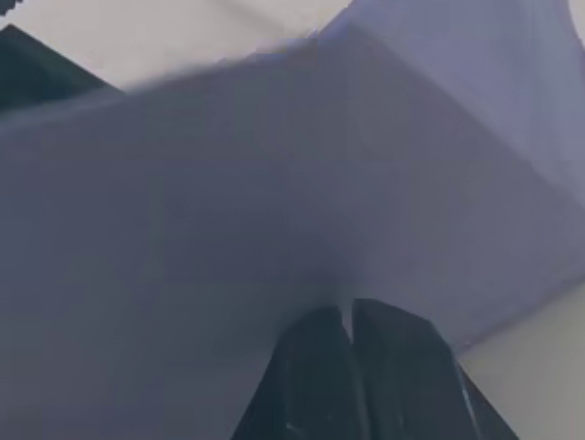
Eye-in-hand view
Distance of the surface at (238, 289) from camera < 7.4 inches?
Yes.
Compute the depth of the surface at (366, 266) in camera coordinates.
3.6 inches.
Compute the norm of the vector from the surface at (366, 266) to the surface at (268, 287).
0.5 inches.
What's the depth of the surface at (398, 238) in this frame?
3.7 inches.
